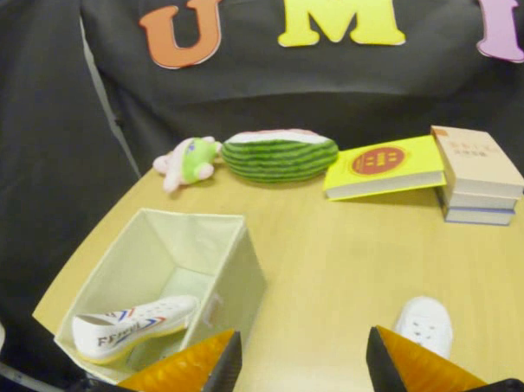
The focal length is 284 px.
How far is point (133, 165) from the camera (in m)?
1.06
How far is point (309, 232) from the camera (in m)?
0.57
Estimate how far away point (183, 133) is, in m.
0.96
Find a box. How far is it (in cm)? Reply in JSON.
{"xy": [229, 255], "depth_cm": 33.0}
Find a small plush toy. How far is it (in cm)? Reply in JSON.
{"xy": [187, 162], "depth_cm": 69.6}
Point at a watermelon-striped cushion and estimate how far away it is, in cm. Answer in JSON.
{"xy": [279, 155], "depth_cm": 62.7}
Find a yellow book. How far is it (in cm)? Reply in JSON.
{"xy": [383, 167], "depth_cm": 60.0}
